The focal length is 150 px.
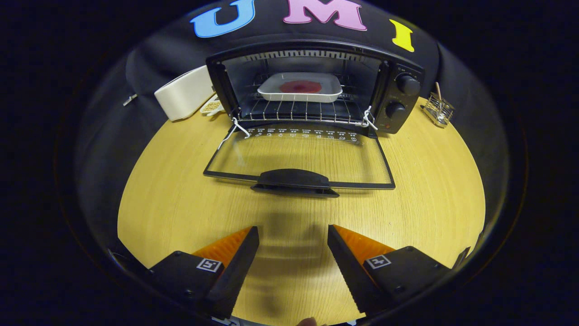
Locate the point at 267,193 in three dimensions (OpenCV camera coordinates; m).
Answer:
(-0.038, 0.040, 0.211)

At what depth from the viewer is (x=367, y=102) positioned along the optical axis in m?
0.21

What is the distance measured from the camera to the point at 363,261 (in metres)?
0.07

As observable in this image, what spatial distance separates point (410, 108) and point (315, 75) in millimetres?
221

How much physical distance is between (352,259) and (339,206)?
0.388 ft

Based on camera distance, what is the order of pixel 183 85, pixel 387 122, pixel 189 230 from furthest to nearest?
1. pixel 183 85
2. pixel 387 122
3. pixel 189 230

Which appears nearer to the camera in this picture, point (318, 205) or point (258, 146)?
point (318, 205)

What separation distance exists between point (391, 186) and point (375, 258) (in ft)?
0.44

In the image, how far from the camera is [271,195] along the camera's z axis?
0.21m

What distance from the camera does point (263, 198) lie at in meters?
0.21

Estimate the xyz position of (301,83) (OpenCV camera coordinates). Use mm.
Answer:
(16, -198, 253)

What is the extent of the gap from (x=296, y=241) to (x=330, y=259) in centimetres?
5.5

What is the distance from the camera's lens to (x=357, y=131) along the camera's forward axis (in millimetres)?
243

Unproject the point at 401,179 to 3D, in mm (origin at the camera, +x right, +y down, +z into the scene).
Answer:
(182, 21, 203)

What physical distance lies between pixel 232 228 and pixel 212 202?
2.38 inches

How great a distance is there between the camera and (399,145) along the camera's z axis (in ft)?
0.79

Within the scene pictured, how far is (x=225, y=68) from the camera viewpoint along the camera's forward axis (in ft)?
0.53

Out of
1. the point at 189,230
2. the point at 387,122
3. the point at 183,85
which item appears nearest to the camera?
the point at 189,230

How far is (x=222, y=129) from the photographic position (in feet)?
1.00

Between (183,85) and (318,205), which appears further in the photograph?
(183,85)

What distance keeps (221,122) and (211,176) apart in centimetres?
19.4

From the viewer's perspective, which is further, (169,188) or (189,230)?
(169,188)

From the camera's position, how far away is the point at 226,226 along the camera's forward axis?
0.615 ft
